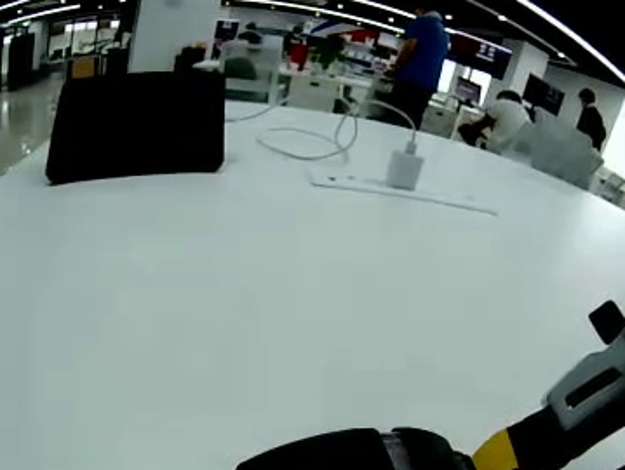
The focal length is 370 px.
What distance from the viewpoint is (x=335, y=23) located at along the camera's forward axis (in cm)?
567.0

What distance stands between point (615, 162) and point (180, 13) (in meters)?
6.528

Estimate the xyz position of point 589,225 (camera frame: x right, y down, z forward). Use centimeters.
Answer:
(63.2, -5.5, 69.2)

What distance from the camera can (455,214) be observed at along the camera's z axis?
47.5 centimetres

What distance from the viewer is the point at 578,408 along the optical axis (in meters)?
0.110

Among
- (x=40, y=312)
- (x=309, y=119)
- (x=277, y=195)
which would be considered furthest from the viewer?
(x=309, y=119)

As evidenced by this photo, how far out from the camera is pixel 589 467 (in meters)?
0.150

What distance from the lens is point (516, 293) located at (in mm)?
323

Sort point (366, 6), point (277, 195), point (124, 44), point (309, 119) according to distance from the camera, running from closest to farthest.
point (277, 195) → point (309, 119) → point (124, 44) → point (366, 6)

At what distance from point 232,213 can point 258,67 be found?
3.019 metres

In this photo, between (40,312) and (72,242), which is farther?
(72,242)

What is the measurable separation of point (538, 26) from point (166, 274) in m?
6.212

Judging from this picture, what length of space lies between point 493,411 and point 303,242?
0.208 metres

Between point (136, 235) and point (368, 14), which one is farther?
point (368, 14)

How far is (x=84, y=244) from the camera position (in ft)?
0.897

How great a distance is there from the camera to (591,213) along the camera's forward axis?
2.739 ft

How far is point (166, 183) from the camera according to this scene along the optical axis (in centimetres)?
40.0

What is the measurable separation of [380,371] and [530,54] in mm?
6644

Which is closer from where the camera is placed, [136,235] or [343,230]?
[136,235]

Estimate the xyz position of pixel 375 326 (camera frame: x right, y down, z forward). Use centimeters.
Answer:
(4.2, 6.2, 24.3)

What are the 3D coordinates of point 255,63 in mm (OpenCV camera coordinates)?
(-523, -1501, 2971)

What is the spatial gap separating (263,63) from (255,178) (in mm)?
2932

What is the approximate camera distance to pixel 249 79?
2.991 m
